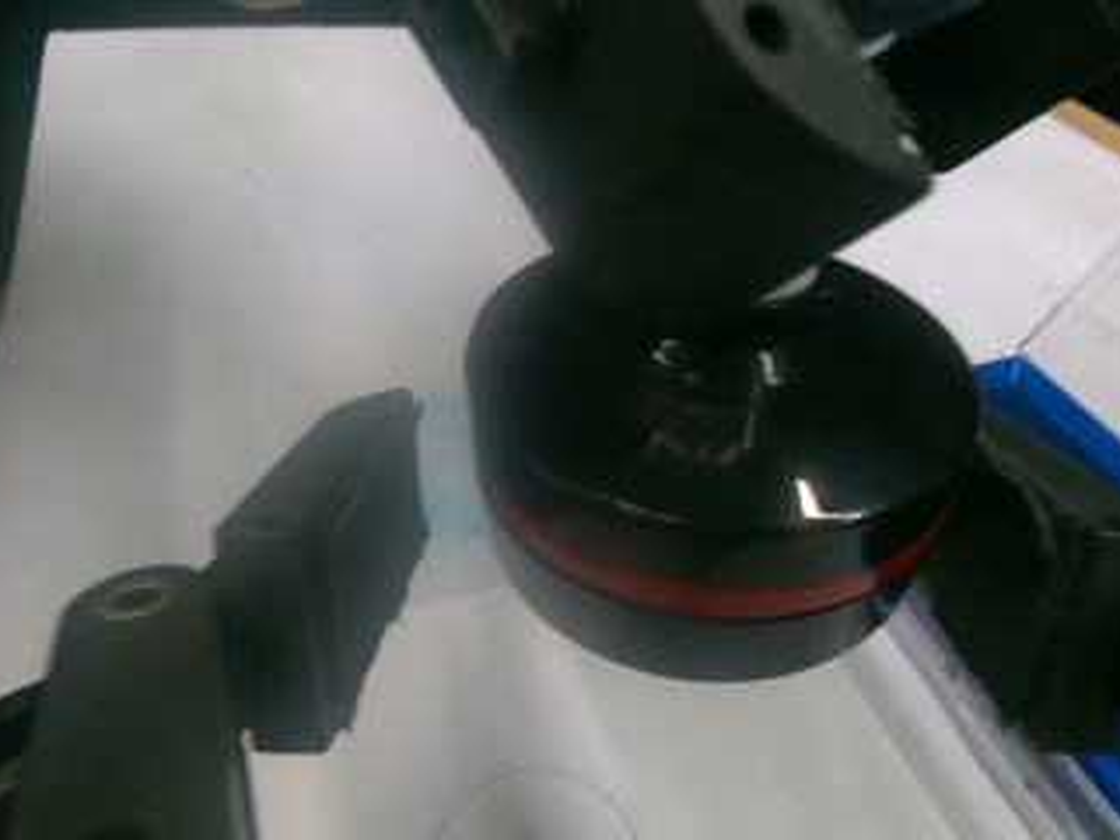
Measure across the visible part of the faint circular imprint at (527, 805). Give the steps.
Physical span ~ 2.9 cm
Opposite edges: (456, 805), (617, 805)
Apparent span = 617 - 456 = 161 px
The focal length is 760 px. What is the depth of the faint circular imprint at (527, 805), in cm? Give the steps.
Distance = focal length * physical span / apparent span = 760 * 2.9 / 161 = 13.7 cm
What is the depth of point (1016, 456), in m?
0.082
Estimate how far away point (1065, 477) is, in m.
0.079
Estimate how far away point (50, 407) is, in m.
0.191
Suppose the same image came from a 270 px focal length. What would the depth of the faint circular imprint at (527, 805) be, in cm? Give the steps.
Distance = focal length * physical span / apparent span = 270 * 2.9 / 161 = 4.9 cm
